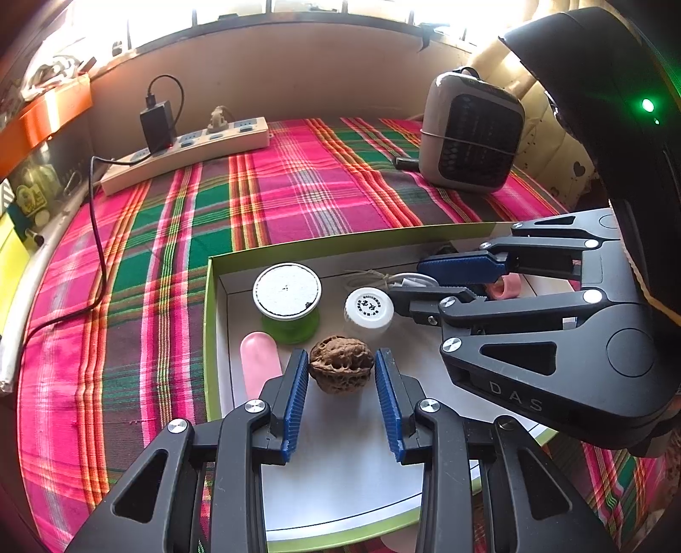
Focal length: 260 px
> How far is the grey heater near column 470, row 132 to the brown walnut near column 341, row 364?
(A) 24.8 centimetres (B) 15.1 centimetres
(A)
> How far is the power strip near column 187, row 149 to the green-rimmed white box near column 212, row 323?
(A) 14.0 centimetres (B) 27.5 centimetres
(B)
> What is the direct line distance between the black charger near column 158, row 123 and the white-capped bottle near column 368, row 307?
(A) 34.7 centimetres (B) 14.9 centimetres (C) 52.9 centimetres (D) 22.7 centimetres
(A)
